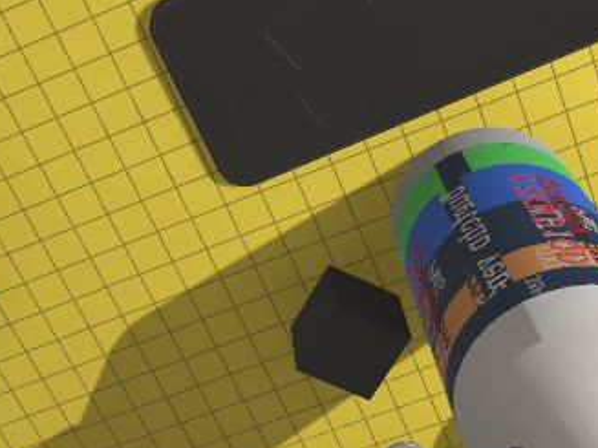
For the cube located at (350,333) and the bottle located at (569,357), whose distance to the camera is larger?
The cube.
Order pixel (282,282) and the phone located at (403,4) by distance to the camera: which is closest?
The phone located at (403,4) sits closer.
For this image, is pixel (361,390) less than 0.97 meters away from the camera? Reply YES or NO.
YES
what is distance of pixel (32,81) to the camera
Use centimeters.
Somewhere near 37 centimeters.
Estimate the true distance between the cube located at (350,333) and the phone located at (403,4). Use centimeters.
roughly 12 centimeters
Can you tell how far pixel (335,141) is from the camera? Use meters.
Looks like 0.38 meters.
